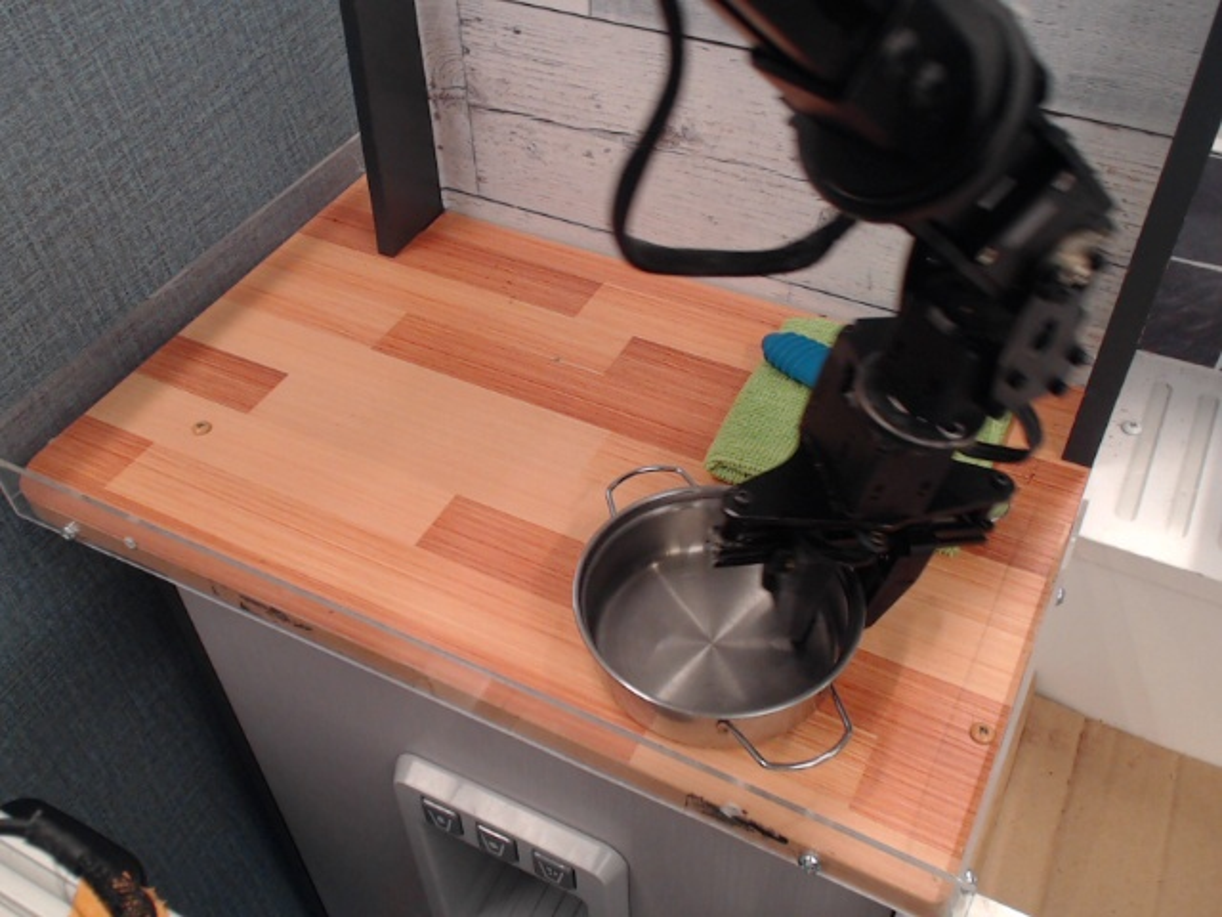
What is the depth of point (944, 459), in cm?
35.5
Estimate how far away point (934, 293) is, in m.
0.32
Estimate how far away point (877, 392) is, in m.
0.34
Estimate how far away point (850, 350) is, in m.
0.36
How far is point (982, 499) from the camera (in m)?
0.39
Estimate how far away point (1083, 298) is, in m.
0.30
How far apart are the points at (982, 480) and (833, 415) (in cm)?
6.2
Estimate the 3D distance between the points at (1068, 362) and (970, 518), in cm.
8.7
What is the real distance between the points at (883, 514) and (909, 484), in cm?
1.5
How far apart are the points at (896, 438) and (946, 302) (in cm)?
4.1
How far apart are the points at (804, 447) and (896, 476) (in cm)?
3.9
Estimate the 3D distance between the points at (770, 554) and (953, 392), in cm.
9.1
